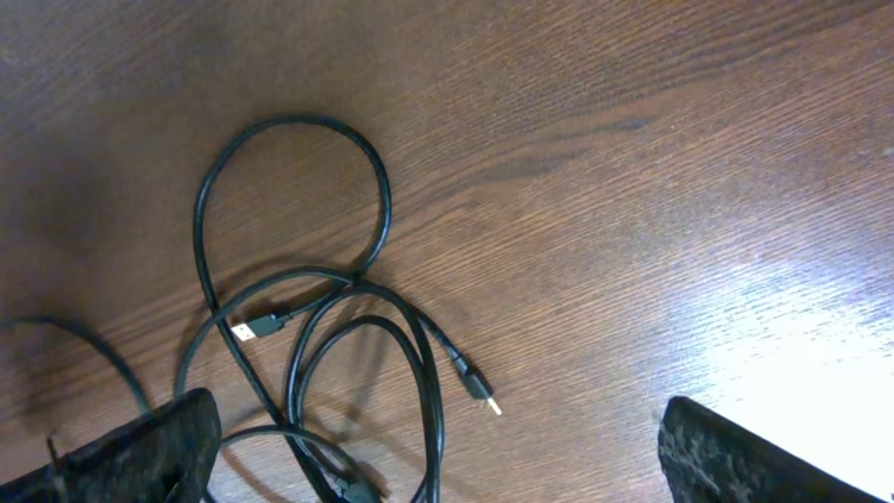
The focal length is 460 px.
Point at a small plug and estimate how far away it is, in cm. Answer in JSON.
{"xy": [472, 379], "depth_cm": 26.3}
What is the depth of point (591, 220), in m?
0.24
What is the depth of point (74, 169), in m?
0.30
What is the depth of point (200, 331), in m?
0.29
